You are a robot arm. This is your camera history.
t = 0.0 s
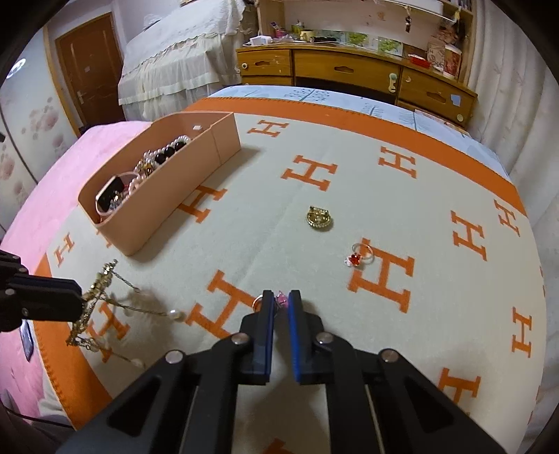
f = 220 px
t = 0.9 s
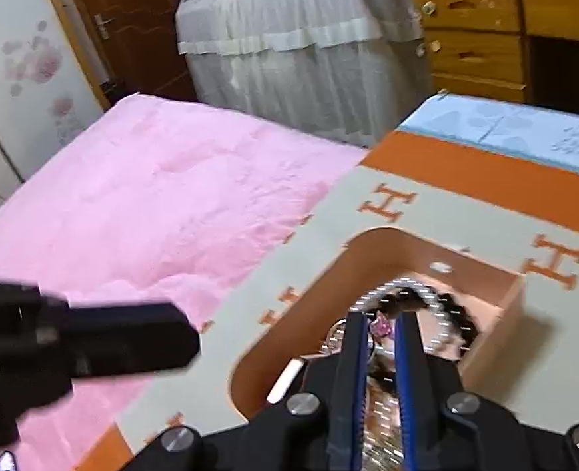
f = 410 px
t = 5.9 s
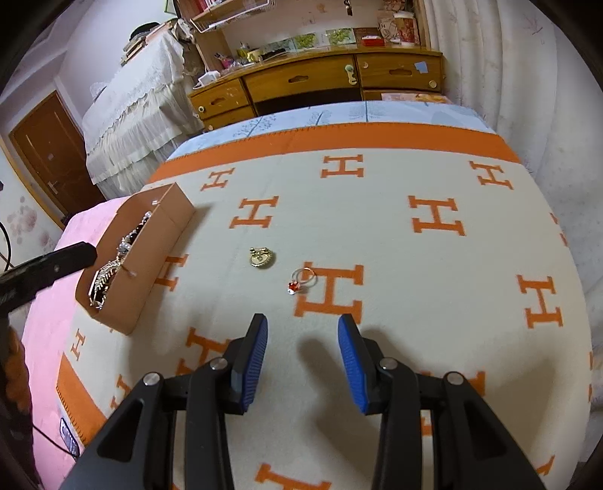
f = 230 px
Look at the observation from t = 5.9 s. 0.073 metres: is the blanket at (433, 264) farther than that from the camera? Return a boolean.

true

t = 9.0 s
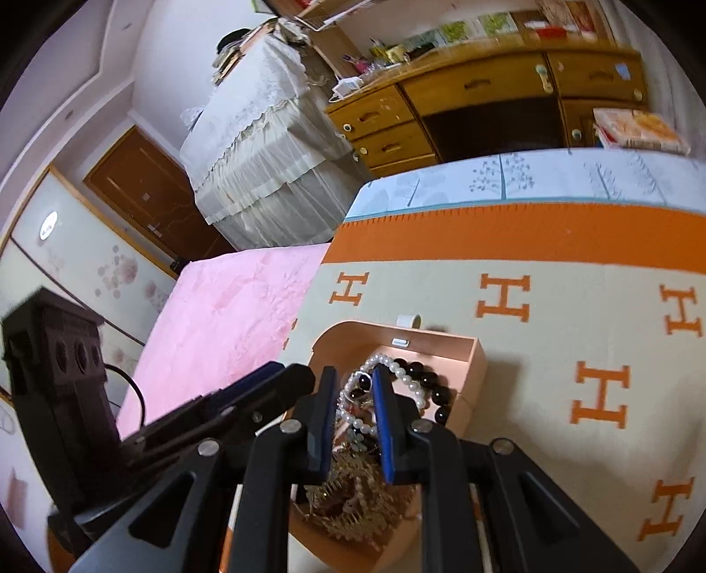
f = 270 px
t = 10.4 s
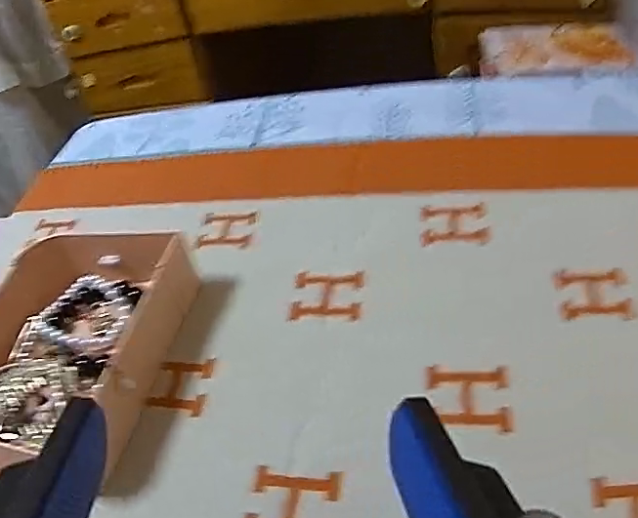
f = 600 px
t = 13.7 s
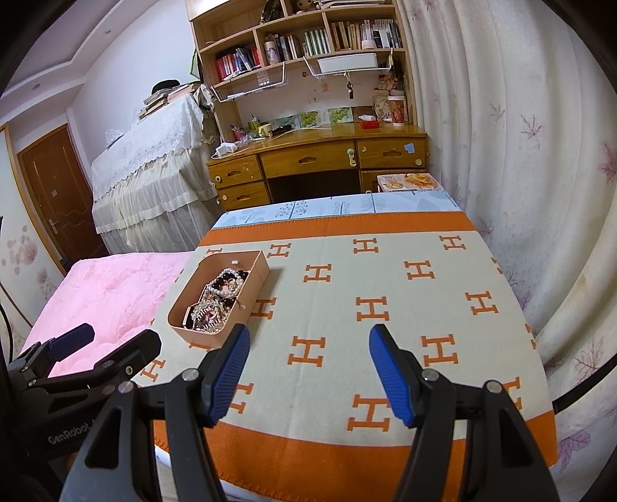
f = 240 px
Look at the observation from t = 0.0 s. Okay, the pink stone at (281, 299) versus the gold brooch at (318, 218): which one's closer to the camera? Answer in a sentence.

Between the pink stone at (281, 299) and the gold brooch at (318, 218), the one that comes first in depth is the pink stone.

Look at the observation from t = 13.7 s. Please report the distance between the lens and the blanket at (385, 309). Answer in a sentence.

Along the camera's viewing axis, the blanket at (385, 309) is 0.321 metres out.

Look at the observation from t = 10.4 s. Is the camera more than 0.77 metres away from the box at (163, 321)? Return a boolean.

false

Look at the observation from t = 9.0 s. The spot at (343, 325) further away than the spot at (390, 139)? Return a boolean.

false

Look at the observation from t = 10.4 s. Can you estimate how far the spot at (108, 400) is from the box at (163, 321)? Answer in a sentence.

The real-world distance between the box at (163, 321) and the spot at (108, 400) is approximately 0.074 metres.

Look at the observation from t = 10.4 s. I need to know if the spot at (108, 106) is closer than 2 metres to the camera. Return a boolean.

true

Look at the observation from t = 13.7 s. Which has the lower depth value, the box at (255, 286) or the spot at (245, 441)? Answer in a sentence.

Measured from the camera, the closer of the box at (255, 286) and the spot at (245, 441) is the spot at (245, 441).

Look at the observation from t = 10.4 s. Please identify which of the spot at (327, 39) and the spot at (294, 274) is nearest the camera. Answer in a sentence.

Of the spot at (294, 274) and the spot at (327, 39), the one nearer the lens is the spot at (294, 274).

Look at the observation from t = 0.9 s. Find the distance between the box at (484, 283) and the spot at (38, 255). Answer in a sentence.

A straight line from the box at (484, 283) to the spot at (38, 255) would be 1.108 metres long.

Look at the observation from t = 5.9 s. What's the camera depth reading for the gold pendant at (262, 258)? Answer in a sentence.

Seen from the camera, the gold pendant at (262, 258) lies at a depth of 0.187 metres.

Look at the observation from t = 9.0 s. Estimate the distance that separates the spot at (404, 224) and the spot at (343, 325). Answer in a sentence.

The vector from the spot at (404, 224) to the spot at (343, 325) has a length of 0.165 metres.

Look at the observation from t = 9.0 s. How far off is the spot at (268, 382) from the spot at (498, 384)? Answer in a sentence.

Measured in 3D, the distance from the spot at (498, 384) to the spot at (268, 382) is 0.153 metres.

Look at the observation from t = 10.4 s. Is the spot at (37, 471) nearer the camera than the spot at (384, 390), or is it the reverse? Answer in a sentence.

In the comparison between the spot at (37, 471) and the spot at (384, 390), the closer to the camera is the spot at (37, 471).

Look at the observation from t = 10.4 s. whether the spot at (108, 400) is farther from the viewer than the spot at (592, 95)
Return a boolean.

false

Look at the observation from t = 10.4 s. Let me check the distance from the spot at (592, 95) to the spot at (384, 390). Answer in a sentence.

A straight line from the spot at (592, 95) to the spot at (384, 390) would be 0.388 metres long.

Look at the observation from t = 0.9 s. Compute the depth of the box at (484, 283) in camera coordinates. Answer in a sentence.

The box at (484, 283) lies at roughly 0.256 metres from the camera.

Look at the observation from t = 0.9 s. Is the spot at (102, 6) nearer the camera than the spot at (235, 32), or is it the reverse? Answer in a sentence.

Of the spot at (102, 6) and the spot at (235, 32), the one in front from the camera's view is the spot at (235, 32).

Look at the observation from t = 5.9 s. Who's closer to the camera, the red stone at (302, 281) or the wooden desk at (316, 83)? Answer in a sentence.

For the red stone at (302, 281) versus the wooden desk at (316, 83), closer to the camera is the red stone.

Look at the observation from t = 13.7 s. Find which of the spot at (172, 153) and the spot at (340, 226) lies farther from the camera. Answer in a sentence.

In terms of distance to the camera, between the spot at (172, 153) and the spot at (340, 226) the larger belongs to the spot at (172, 153).

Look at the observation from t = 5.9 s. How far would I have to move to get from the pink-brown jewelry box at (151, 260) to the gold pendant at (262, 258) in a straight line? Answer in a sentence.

A straight line from the pink-brown jewelry box at (151, 260) to the gold pendant at (262, 258) would be 0.130 metres long.

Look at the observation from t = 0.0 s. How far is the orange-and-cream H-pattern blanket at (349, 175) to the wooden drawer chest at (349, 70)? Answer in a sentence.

The distance of the orange-and-cream H-pattern blanket at (349, 175) from the wooden drawer chest at (349, 70) is about 0.856 metres.

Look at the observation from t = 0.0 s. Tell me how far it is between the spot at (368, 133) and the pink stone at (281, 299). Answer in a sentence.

The distance separating the spot at (368, 133) and the pink stone at (281, 299) is roughly 0.246 metres.

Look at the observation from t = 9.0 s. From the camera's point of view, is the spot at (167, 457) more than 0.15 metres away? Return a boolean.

false

